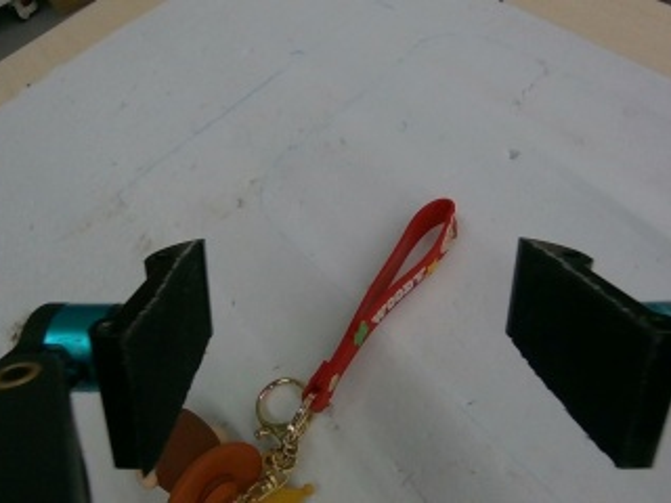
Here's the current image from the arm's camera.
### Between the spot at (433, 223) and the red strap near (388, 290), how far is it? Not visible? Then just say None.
~4.4cm

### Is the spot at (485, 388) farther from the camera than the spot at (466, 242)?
No

